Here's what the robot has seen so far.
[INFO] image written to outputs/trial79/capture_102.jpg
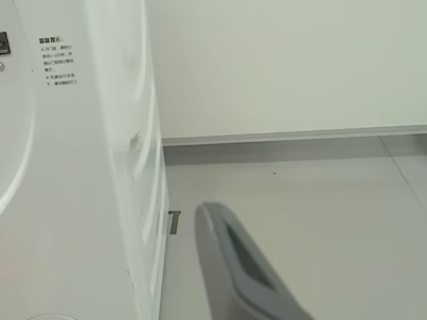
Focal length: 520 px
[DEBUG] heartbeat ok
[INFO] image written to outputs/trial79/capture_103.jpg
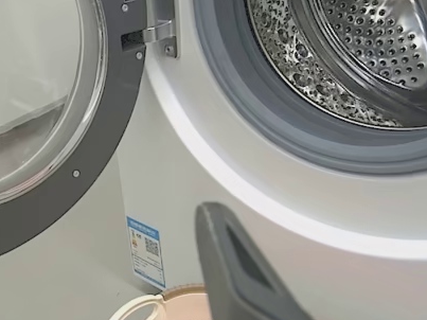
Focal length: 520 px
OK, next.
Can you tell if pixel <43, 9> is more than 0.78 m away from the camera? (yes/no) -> no
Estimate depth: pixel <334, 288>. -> Depth: 0.582 m.
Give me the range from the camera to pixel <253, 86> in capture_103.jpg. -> Maybe 0.603 m.
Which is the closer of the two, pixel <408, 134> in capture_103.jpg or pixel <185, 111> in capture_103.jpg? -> Pixel <408, 134> in capture_103.jpg is closer.
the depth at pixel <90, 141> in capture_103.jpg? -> About 0.542 m from the camera.
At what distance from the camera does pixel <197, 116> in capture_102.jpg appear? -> About 1.157 m from the camera.
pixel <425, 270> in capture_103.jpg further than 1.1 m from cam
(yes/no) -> no
